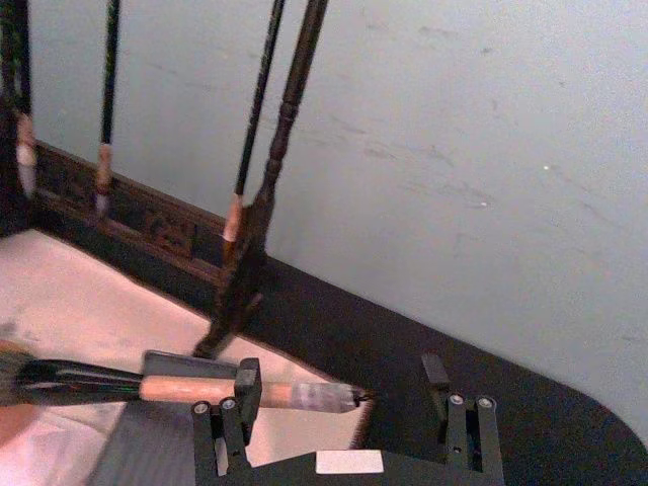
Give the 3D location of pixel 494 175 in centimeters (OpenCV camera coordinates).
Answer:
(16.9, -6.7, 38.9)

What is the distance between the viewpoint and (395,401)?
34.3 centimetres

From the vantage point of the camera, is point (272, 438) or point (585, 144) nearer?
point (272, 438)

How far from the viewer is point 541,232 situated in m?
0.39

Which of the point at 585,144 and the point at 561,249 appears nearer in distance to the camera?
the point at 585,144

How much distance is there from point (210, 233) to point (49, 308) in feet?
0.47

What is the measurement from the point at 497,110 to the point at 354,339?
0.851ft

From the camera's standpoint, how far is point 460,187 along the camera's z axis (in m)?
0.40

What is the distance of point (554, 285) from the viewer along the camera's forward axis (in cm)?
40.4

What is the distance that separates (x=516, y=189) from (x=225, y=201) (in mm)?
335

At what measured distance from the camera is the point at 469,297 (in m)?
0.44

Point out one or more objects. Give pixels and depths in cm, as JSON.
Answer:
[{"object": "inkstone", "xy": [153, 446], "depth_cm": 20.7}, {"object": "brush", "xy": [183, 387], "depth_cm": 21.1}]

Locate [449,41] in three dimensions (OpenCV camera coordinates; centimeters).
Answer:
(11.7, -18.6, 36.3)

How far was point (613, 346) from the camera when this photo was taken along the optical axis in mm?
405

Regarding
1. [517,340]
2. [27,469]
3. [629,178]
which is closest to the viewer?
[27,469]

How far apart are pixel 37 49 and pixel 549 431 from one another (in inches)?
29.22

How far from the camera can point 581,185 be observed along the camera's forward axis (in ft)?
1.20

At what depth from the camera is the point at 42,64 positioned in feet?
1.74
